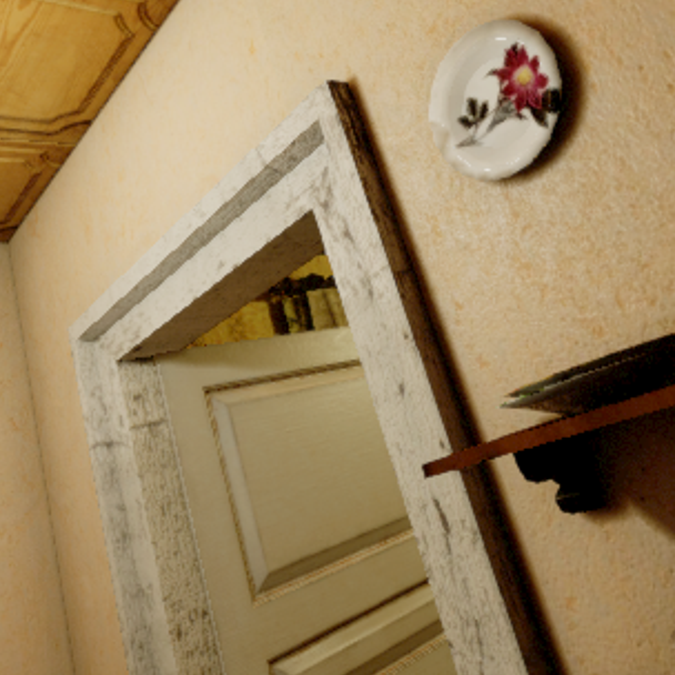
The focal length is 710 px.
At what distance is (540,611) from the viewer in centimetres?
124

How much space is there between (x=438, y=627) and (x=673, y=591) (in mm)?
1859

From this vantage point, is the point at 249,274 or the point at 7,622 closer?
the point at 249,274

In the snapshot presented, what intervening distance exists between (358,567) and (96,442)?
100 centimetres

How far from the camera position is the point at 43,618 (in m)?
2.81

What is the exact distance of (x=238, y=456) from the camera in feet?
8.19

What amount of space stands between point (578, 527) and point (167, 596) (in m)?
1.46

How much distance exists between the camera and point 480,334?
126cm

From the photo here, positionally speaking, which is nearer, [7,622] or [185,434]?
[185,434]

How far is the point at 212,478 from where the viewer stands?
2.41 metres

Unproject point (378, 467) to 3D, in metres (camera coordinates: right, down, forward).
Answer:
(0.16, 0.47, 2.85)

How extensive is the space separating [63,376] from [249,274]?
1193 mm

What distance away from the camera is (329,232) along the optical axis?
59.7 inches

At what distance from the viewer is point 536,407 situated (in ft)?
2.95

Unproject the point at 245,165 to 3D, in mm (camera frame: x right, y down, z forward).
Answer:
(-216, -413, 1637)

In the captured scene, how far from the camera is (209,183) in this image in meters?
1.87

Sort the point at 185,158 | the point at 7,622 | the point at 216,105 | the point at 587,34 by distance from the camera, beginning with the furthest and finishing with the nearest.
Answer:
the point at 7,622 > the point at 185,158 > the point at 216,105 > the point at 587,34

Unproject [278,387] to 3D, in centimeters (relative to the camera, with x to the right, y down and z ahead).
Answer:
(-21, 16, 269)

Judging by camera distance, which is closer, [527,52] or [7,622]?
[527,52]

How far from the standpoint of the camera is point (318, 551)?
2.57 metres

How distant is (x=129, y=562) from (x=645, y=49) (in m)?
2.07

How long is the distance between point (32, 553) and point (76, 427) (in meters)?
0.54

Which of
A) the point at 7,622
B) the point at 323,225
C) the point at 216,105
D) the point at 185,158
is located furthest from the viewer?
the point at 7,622
